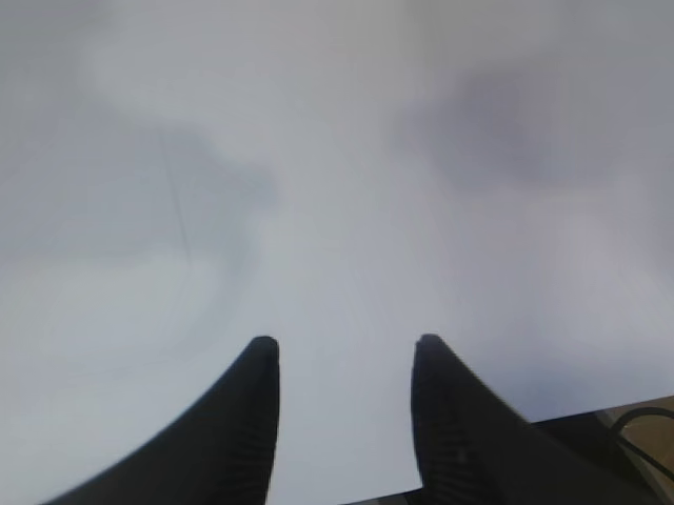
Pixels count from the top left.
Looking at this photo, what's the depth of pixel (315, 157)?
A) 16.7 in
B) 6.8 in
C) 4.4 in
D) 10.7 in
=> D)
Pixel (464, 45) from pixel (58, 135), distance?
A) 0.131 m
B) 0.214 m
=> B)
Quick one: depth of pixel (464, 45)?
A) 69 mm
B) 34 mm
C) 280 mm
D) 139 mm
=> C)
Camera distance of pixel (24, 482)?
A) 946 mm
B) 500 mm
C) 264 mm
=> C)
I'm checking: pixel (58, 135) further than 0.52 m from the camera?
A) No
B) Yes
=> A)
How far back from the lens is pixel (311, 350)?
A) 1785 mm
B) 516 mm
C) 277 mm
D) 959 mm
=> C)
